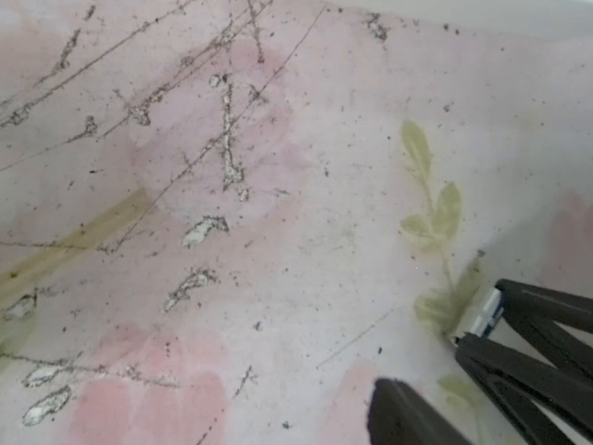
point (192, 382) depth estimate ... 17.5 cm
point (340, 244) distance to camera ... 20.8 cm
farther object (point (495, 195) | point (252, 295)) ... point (495, 195)
point (144, 98) z-depth ... 15.9 cm
measured depth of point (425, 289) ... 23.3 cm
point (402, 242) z-depth ... 22.5 cm
point (495, 195) distance from point (144, 98) ... 17.1 cm
